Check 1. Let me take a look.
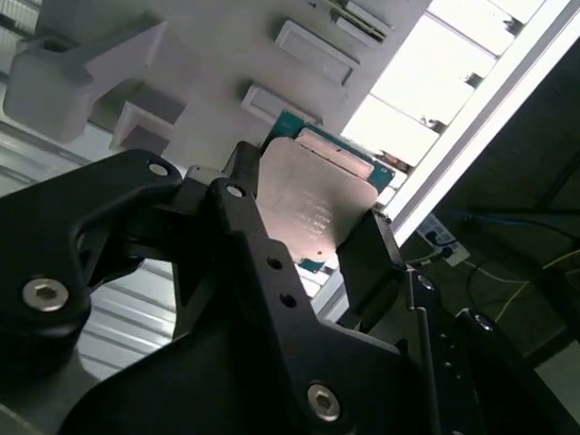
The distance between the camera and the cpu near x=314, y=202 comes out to 14.9 cm.
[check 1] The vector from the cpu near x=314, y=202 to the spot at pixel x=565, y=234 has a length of 145.8 cm.
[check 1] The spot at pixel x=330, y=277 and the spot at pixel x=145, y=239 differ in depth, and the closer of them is the spot at pixel x=145, y=239.
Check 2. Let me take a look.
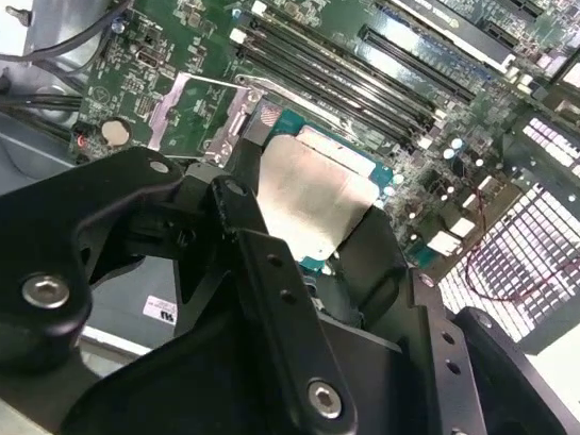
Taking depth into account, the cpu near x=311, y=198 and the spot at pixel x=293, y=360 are 8.7 cm apart.
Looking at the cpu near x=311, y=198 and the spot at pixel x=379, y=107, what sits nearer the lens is the cpu near x=311, y=198.
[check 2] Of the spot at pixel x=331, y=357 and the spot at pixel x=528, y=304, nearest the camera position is the spot at pixel x=331, y=357.
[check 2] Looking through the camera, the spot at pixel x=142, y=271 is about 28.0 cm away.
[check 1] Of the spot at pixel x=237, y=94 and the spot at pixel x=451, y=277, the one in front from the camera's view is the spot at pixel x=237, y=94.
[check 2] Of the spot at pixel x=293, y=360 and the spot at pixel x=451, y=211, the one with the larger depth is the spot at pixel x=451, y=211.
